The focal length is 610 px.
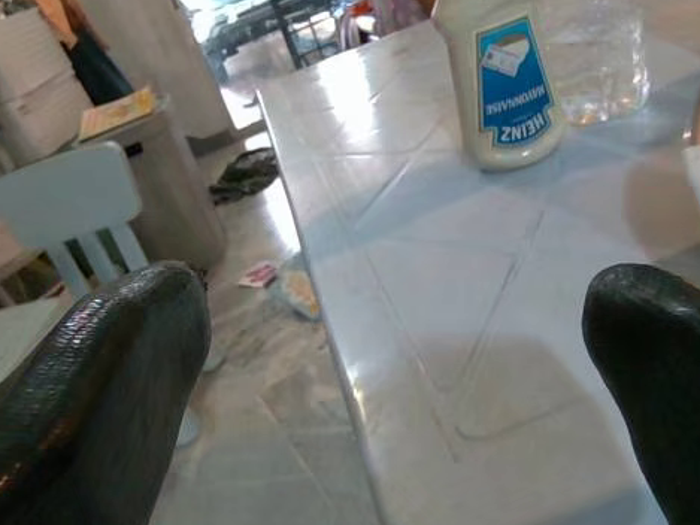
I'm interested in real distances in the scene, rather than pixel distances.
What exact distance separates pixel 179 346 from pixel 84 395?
2.6 centimetres

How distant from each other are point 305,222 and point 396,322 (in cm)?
14.4

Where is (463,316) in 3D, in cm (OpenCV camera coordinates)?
(4.8, 2.3, 25.6)

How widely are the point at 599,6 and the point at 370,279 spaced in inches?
7.75

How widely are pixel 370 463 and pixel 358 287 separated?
111 millimetres

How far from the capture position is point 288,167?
0.496m

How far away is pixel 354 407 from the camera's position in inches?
9.22

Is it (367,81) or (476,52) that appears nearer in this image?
(476,52)

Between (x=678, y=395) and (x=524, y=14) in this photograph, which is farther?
(x=524, y=14)

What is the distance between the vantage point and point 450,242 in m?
0.310

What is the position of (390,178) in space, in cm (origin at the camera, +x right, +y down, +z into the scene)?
(2.7, -5.7, 40.6)

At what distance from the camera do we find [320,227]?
0.378 metres

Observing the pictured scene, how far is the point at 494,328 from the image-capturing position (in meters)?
0.243

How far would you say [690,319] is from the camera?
0.073 metres

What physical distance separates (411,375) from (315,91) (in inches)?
19.79

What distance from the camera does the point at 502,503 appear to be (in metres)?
0.178

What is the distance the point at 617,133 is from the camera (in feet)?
1.132

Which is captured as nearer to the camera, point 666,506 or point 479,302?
point 666,506

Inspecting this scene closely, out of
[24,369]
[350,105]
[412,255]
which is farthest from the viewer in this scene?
[350,105]

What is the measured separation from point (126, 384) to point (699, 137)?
257mm

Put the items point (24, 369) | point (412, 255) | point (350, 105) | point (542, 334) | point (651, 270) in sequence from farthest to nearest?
1. point (350, 105)
2. point (412, 255)
3. point (542, 334)
4. point (651, 270)
5. point (24, 369)

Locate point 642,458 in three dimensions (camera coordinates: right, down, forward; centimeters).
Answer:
(4.2, 2.8, 8.5)

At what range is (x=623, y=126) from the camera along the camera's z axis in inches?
13.82
